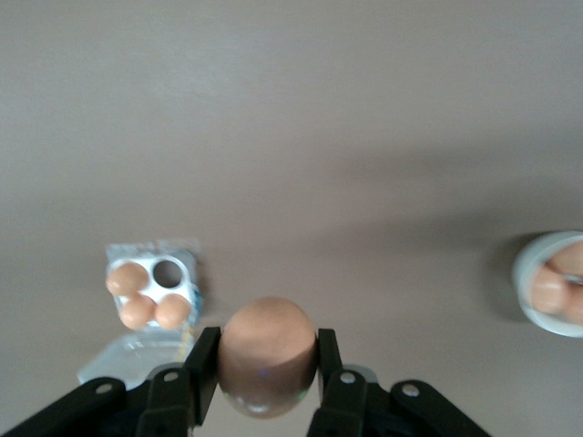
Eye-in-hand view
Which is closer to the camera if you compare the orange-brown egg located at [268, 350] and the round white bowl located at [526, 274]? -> The orange-brown egg
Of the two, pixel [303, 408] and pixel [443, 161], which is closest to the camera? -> Pixel [443, 161]
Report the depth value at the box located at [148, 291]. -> Approx. 0.439 m
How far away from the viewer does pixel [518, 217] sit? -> Approx. 0.395 m
